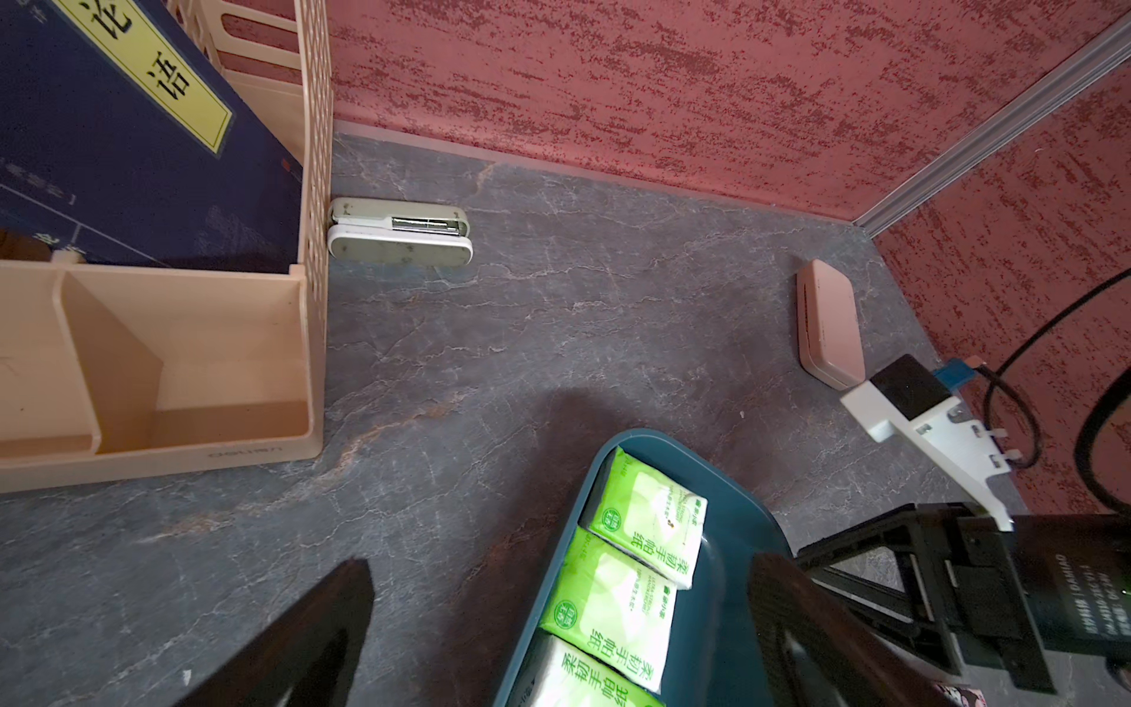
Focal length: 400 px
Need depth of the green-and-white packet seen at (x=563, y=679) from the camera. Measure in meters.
0.196
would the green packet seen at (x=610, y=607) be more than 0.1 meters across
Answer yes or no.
no
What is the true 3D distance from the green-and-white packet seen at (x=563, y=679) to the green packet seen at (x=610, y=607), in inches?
1.6
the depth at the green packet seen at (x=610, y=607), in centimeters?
21.9
